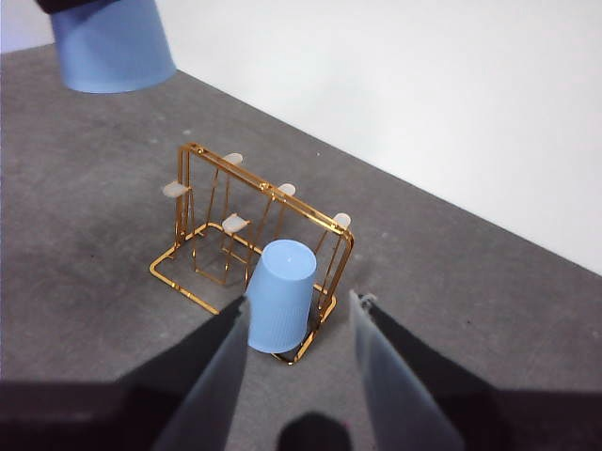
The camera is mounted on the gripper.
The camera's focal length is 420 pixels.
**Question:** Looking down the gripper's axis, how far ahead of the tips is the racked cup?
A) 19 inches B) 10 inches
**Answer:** B

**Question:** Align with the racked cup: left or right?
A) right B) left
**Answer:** B

